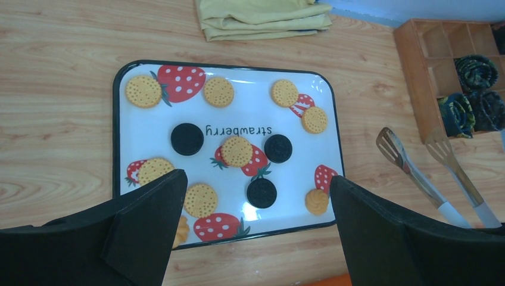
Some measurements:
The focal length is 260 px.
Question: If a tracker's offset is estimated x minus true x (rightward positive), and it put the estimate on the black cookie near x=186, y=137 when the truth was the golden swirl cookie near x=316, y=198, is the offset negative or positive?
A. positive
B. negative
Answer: B. negative

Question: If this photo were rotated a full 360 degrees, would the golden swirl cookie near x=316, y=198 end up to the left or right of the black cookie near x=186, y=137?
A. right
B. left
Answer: A. right

